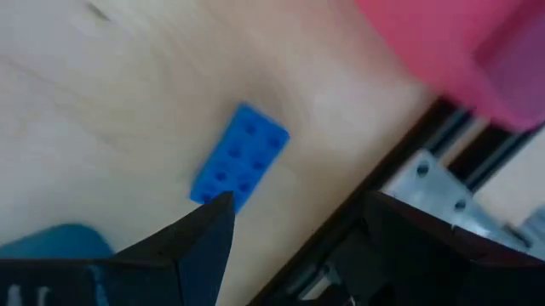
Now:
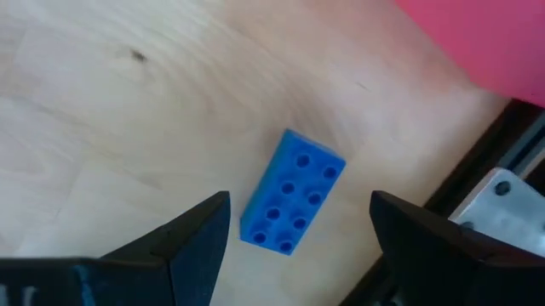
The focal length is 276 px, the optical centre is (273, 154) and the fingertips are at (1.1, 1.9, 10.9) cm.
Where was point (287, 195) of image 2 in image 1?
[235, 159]
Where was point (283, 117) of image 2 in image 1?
[238, 90]
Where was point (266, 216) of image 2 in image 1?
[214, 177]
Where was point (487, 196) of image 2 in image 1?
[411, 175]
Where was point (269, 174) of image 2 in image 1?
[224, 141]
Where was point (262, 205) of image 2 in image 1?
[212, 168]
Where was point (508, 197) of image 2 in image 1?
[427, 177]
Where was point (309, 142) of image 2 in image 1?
[262, 115]
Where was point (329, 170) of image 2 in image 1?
[275, 141]
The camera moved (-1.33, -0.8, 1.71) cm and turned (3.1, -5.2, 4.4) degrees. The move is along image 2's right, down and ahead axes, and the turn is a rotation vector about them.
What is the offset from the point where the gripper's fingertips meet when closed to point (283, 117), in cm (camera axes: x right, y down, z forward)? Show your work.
Match in image 1: (238, 90)
Lens distortion: small
Corrected for the turn = (238, 90) rotated by (-3.1, 5.2, -4.4) degrees = (259, 108)
Disparity in x = 259 - 283 = -24 px
Pixels from centre = 259 - 273 = -14 px
Depth = (focal length * move right - pixels from centre * move ahead) / disparity = (276 * (-1.33) - (-14) * 1.71) / (-24) = (-367.08 - (-23.94)) / (-24) = -343.14 / (-24) = 14.3 cm
Right of the camera = (x - centre x) * depth / focal length = (283 - 273) * 14.3 / 276 = 0.5 cm
Down from the camera = (y - centre y) * depth / focal length = (117 - 154) * 14.3 / 276 = -1.9 cm
Offset = (right, down, depth) - fingertips = (0.5, -1.9, 14.3) - (1.1, 1.9, 10.9) = (-0.6, -3.8, 3.4) cm
Would closing now pinch that exact spot? no
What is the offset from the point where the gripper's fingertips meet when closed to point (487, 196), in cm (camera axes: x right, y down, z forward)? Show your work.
Match in image 1: (411, 175)
Lens distortion: small
Corrected for the turn = (411, 175) rotated by (-3.1, 5.2, -4.4) degrees = (447, 179)
Disparity in x = 447 - 487 = -40 px
Pixels from centre = 447 - 273 = 174 px
Depth = (focal length * move right - pixels from centre * move ahead) / disparity = (276 * (-1.33) - 174 * 1.71) / (-40) = (-367.08 - 297.54) / (-40) = -664.62 / (-40) = 16.6 cm
Right of the camera: about 13.1 cm
Down from the camera: about 2.6 cm
Offset = (right, down, depth) - fingertips = (13.1, 2.6, 16.6) - (1.1, 1.9, 10.9) = (12.0, 0.7, 5.7) cm
Would closing now pinch that exact spot? no
